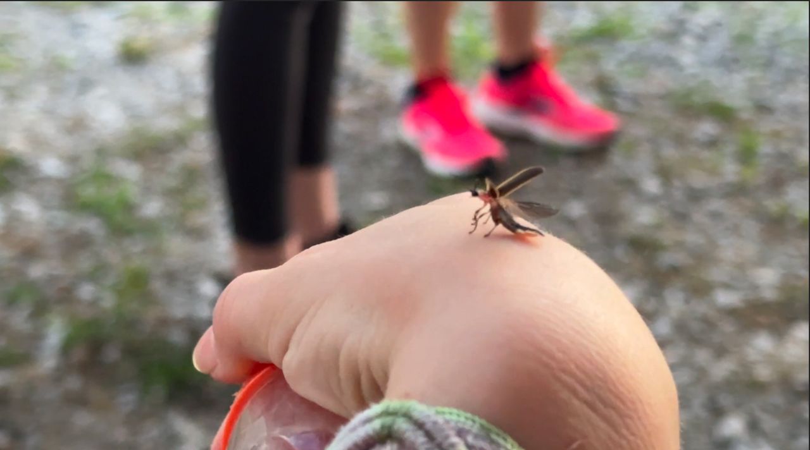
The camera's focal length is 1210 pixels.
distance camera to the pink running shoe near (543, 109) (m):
1.8
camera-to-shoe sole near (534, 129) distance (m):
1.9
